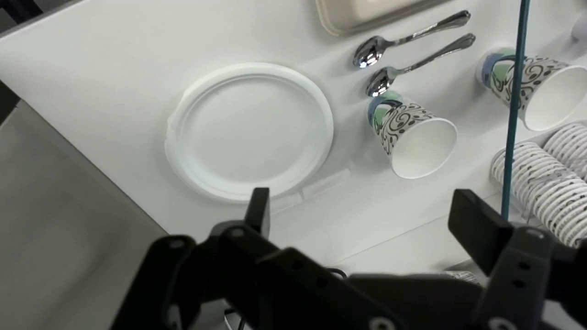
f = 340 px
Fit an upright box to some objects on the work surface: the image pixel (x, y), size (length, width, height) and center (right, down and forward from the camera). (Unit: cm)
1. patterned paper cup: [418, 142], [8.1, 8.1, 11.3], [14.5, -5.3, 45.0] cm
2. silver metal spoon: [369, 52], [16.3, 2.7, 1.9], [15.2, -16.3, 42.6] cm
3. silver metal spoon: [381, 80], [16.5, 2.5, 1.8], [17.2, -13.7, 45.4] cm

